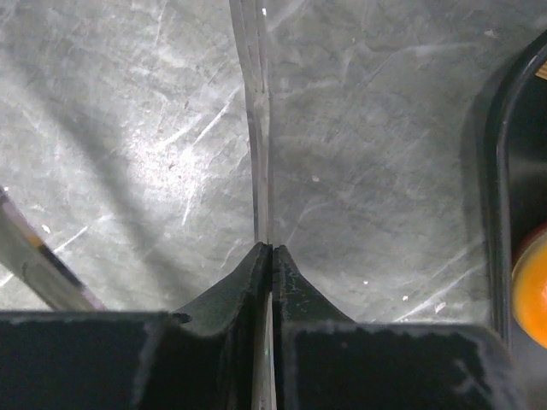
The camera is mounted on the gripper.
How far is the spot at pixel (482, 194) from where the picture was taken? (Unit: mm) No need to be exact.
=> About 158 mm from the camera.
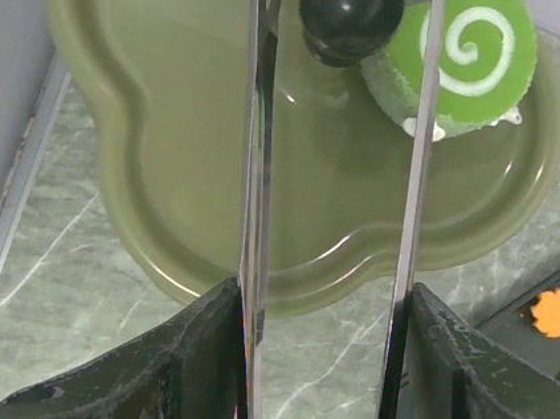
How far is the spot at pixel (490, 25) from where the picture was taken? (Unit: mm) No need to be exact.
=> About 192 mm from the camera.
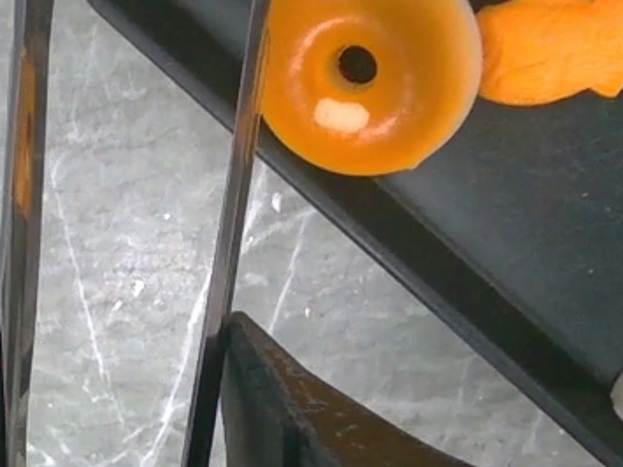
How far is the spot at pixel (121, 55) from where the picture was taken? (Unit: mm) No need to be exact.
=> About 269 mm from the camera.
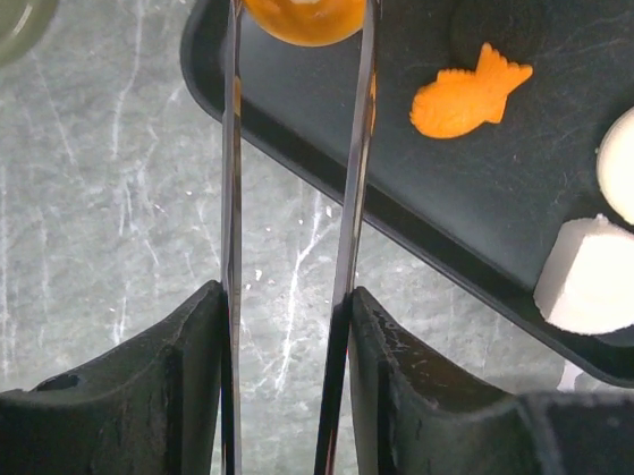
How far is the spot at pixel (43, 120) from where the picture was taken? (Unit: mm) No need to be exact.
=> About 335 mm from the camera.
